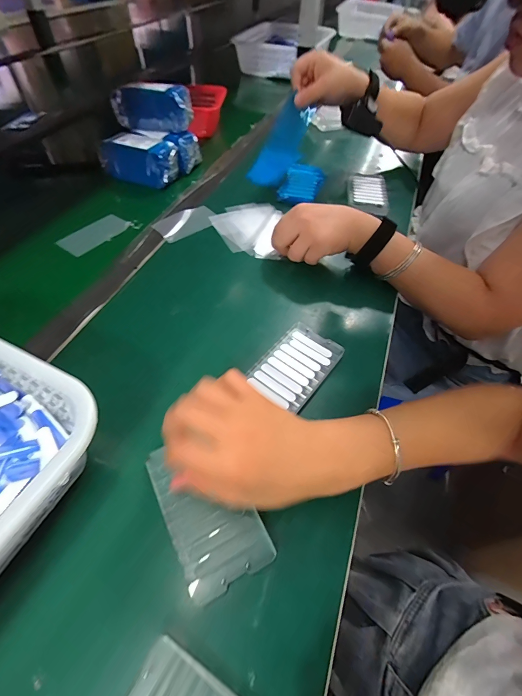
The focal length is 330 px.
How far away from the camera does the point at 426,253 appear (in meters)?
0.42

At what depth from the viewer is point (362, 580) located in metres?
0.40

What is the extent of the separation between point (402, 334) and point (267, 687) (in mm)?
555

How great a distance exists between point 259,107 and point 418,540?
1.37 m

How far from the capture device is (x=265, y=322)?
417mm

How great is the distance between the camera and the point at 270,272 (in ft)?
1.48

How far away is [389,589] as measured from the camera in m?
0.39

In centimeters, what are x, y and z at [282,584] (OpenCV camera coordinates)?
(1.7, 18.4, 25.5)

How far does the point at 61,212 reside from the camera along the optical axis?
1.978 ft

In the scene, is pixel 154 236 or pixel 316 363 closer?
pixel 316 363

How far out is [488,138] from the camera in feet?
1.51

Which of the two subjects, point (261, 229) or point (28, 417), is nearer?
point (28, 417)

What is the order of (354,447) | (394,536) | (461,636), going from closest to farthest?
(354,447)
(461,636)
(394,536)

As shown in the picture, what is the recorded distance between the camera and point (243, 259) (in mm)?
476

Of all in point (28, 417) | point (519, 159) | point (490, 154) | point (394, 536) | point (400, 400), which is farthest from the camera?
point (394, 536)

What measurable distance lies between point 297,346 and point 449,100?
0.57m

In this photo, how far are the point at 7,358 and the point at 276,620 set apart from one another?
11.56 inches

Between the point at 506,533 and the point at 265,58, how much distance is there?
56.63 inches

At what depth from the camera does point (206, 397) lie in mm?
239

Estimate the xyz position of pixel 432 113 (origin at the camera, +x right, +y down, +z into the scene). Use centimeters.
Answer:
(33.6, -45.9, 64.1)

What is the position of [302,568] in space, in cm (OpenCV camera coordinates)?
(3.3, 17.7, 26.2)

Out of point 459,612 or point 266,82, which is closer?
point 459,612

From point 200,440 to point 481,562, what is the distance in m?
1.00
